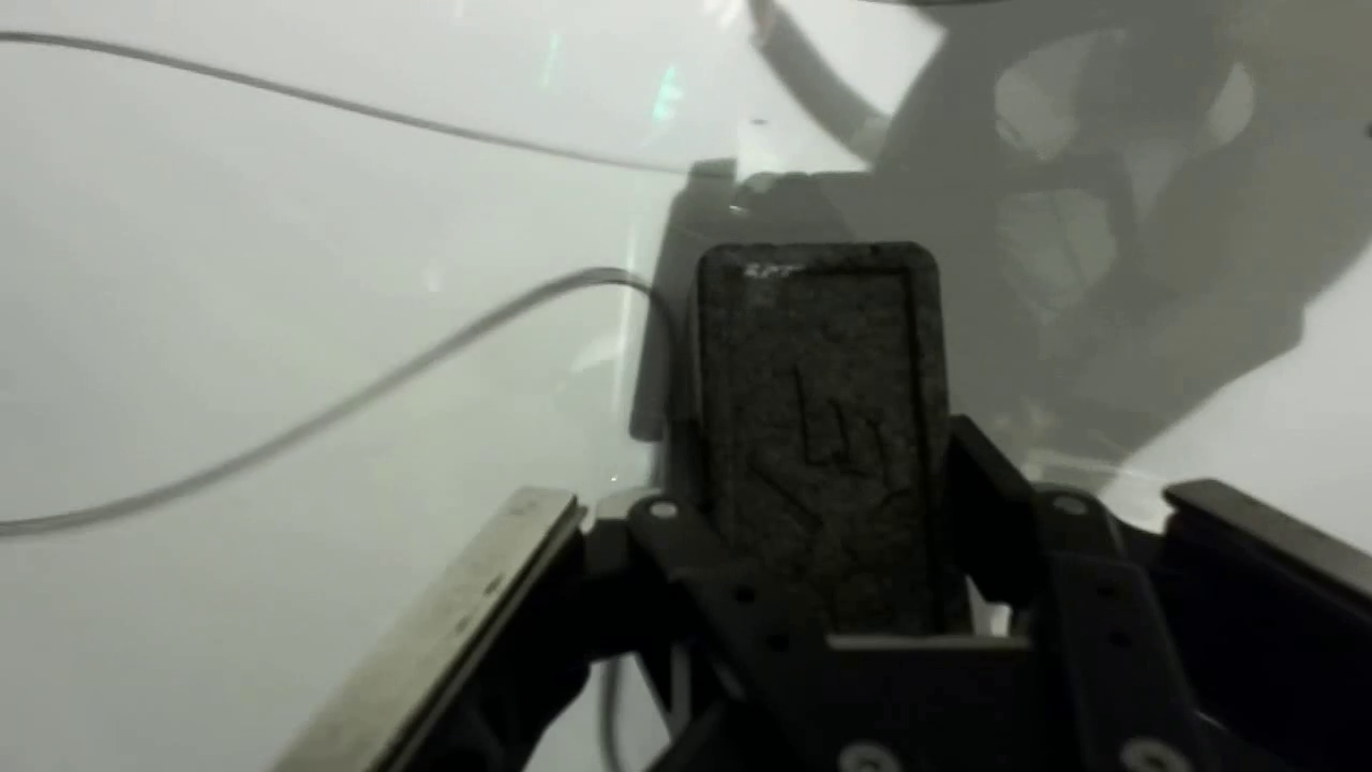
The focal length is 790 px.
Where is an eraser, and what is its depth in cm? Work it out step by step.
Pixel: (821, 376)
Edges: (700, 450), (947, 428)
Apparent size = sqrt((947 - 700)^2 + (450 - 428)^2) = 248 px
Physical size: about 4.9 cm
Depth = focal length * physical size / apparent size = 790 * 4.9 / 248 = 15.6 cm
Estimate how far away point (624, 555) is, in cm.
12.0
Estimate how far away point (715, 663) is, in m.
0.09
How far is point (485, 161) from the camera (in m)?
0.19
